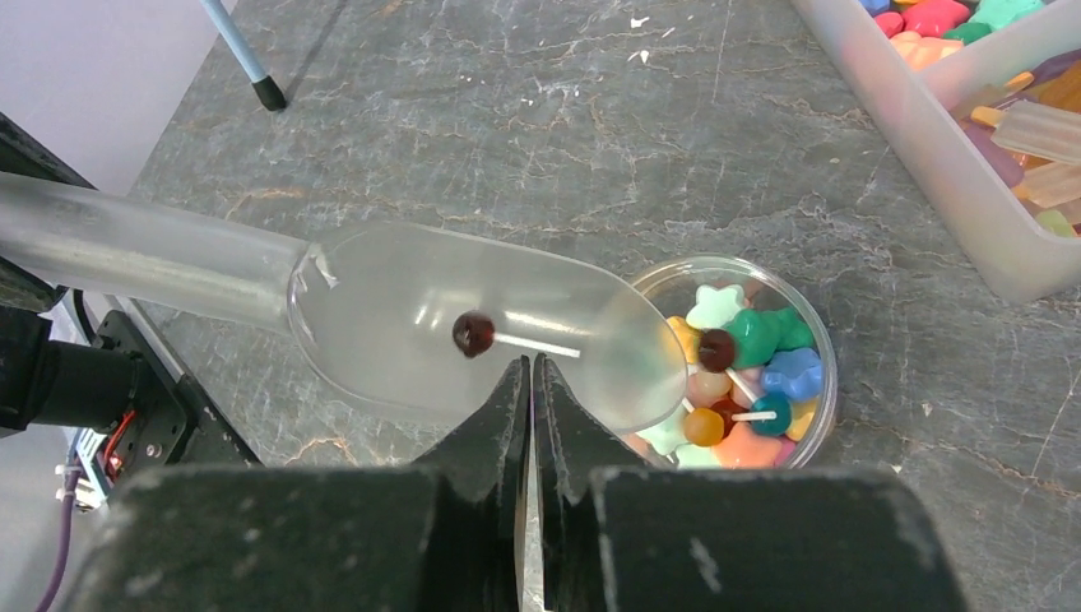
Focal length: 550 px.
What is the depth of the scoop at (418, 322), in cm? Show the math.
Actual size ≈ 18.4 cm
Opposite edges: (43, 277), (682, 355)
Apparent size = √((682 - 43)² + (355 - 277)²) = 644 px
Depth = focal length × actual size / apparent size = 550 × 18.4 / 644 = 15.7 cm
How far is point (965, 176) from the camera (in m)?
0.17
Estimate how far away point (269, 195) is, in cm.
44.9
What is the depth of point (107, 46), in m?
0.59
